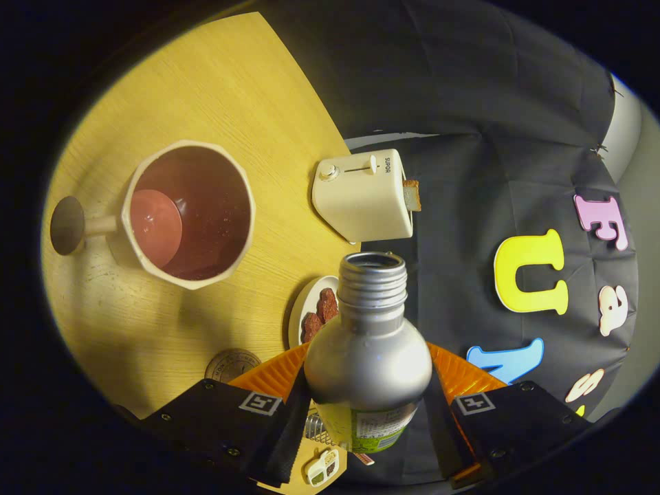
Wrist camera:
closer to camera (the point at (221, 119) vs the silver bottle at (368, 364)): the silver bottle at (368, 364)
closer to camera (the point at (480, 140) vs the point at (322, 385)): the point at (322, 385)
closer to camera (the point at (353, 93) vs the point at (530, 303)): the point at (530, 303)
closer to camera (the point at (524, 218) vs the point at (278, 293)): the point at (278, 293)
